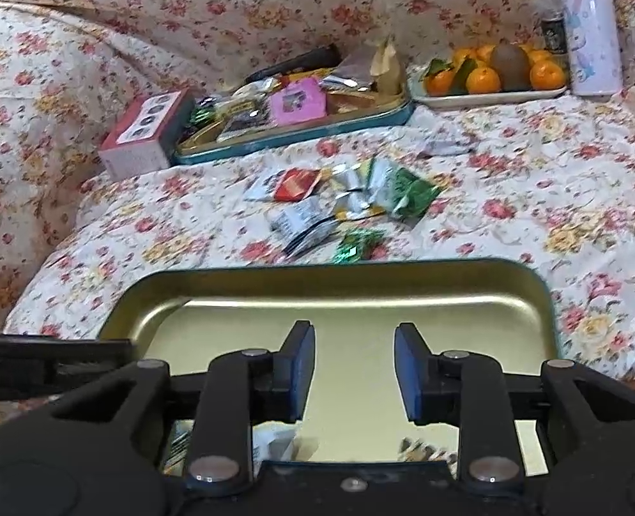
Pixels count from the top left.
Any flowered sofa cover in view? Format: JSON
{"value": true}
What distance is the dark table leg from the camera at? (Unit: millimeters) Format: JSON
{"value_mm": null}
Tell me the distance from the viewpoint to the lilac bottle. (Unit: millimeters) Format: JSON
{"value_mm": 420}
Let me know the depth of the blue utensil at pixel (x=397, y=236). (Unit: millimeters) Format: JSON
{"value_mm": null}
